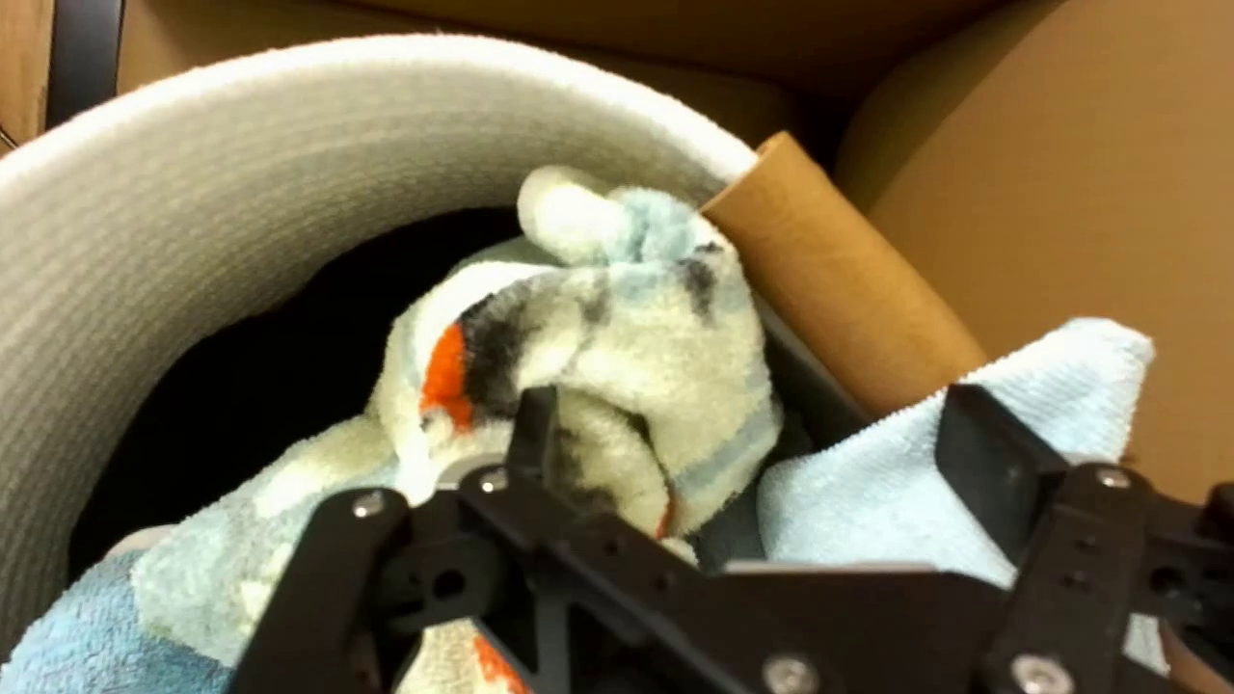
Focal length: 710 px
Operator: Width across the brown handle, please. [mm] Leave out the unit.
Robot: 29
Operator: What's your best estimate of how long the brown handle is, in mm? Leave out the unit.
Robot: 63
Operator: What's the z-distance of the cream cloth from the camera, in mm? Leave out the unit.
Robot: 153
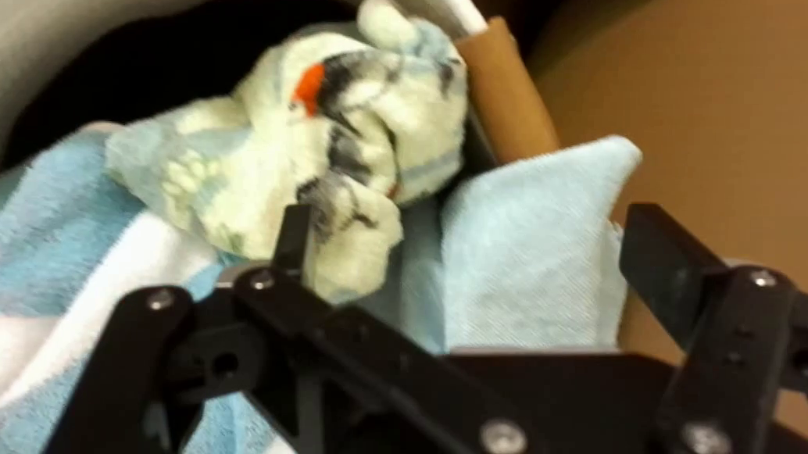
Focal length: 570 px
Operator: What's the z-distance of the brown handle from the camera, in mm? Leave out the unit.
Robot: 258
